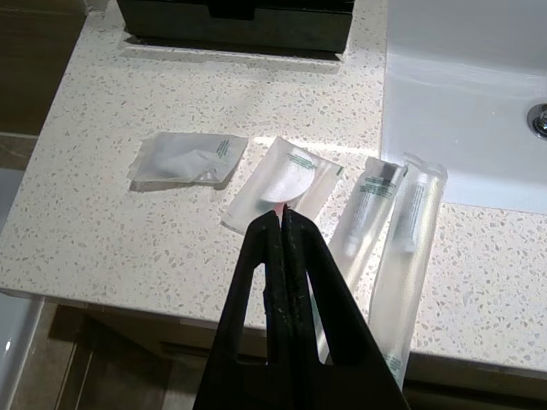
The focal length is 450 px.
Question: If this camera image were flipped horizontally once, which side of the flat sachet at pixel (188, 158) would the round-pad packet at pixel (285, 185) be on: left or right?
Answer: left

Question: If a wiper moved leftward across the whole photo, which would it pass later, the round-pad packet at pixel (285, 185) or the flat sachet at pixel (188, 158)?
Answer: the flat sachet

